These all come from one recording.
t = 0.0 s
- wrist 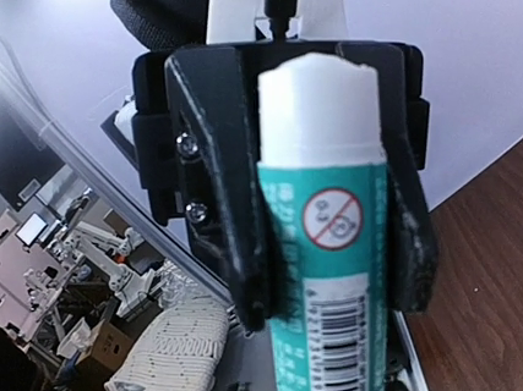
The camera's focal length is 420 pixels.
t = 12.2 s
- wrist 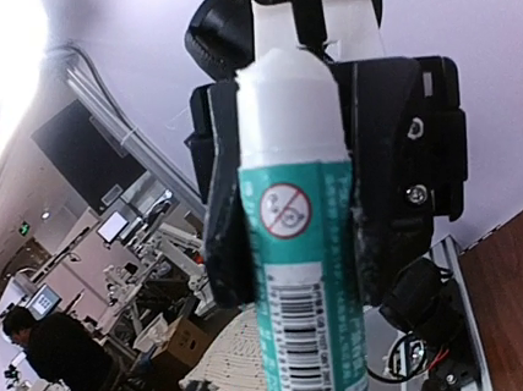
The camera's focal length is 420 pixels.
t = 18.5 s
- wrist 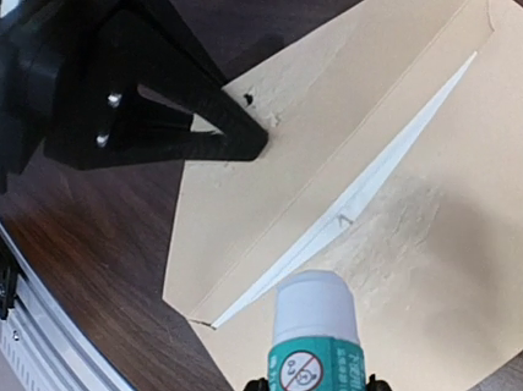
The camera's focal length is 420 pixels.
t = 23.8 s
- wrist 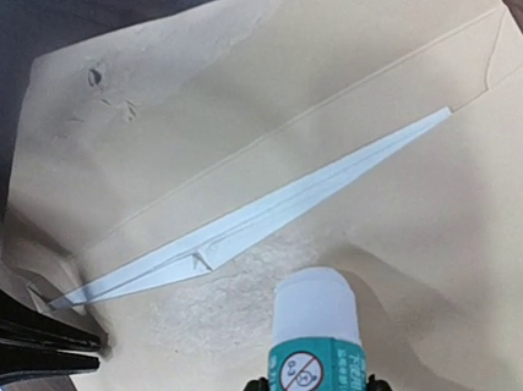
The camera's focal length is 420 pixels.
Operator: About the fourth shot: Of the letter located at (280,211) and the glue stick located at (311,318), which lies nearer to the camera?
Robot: The glue stick
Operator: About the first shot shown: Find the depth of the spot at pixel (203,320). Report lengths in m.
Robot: About 0.8 metres
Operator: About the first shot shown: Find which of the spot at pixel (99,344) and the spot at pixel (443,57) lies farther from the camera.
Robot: The spot at pixel (99,344)
